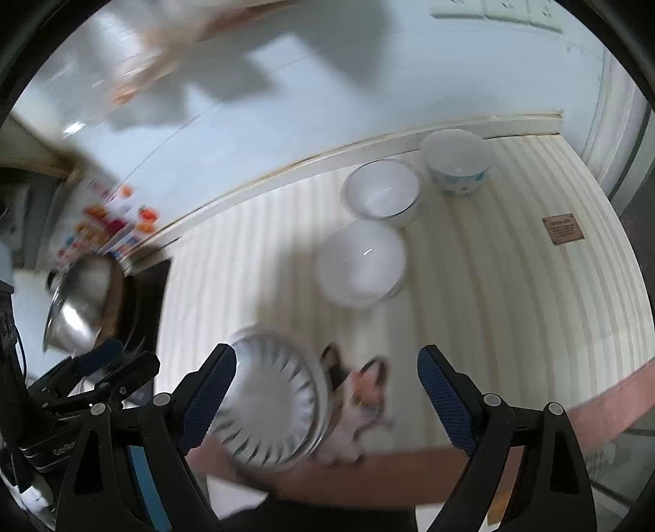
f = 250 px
The distance from the surface at (475, 304) to the surface at (270, 136) is 41.5 cm.
Checking the surface at (402, 485) against the surface at (496, 150), the one with less depth is the surface at (402, 485).
Measured point to point, the surface at (388, 87) and the surface at (402, 485) are 56.1 cm apart.
Between the surface at (156, 281) and the surface at (388, 87), the one lying at greater depth is the surface at (156, 281).
Measured in 3D, the distance from the surface at (287, 215) to the surface at (156, 281) is 41.0 cm.
The surface at (270, 136) sits 38.5 cm from the camera.
